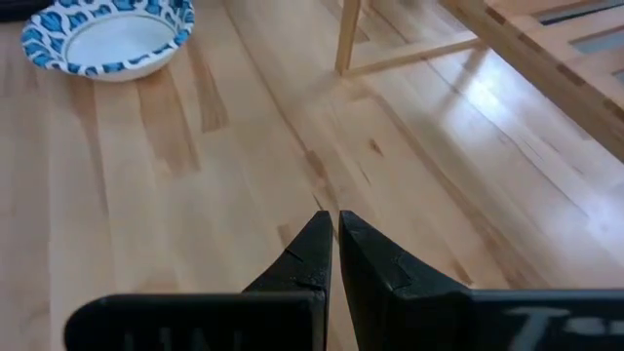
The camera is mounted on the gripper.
Prompt: depth from camera for pixel (372, 329)
Response: It's roughly 6.8cm from the lens.

Prompt: depth from camera for pixel (576, 185)
Response: It's roughly 31.8cm from the lens.

Prompt: depth from camera for pixel (403, 262)
Response: It's roughly 6.8cm from the lens.

Prompt: depth from camera for pixel (602, 32)
Response: It's roughly 16.3cm from the lens.

Prompt: depth from camera for pixel (581, 61)
Response: It's roughly 14.9cm from the lens.

